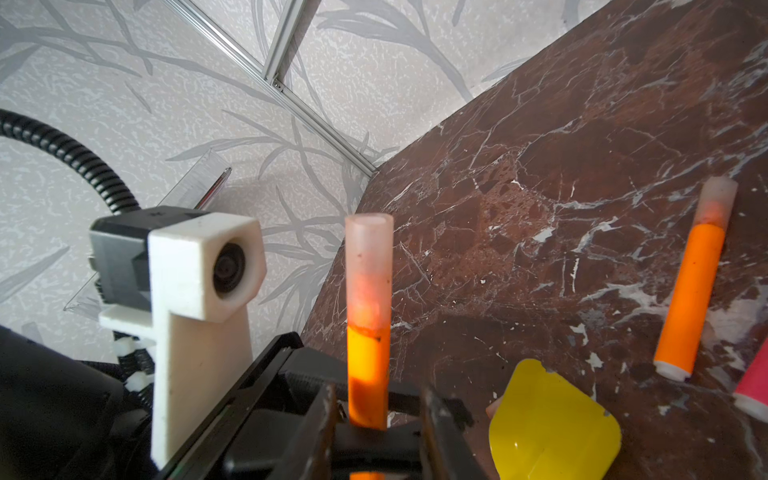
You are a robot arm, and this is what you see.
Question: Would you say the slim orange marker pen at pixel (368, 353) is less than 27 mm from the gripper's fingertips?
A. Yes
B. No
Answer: A

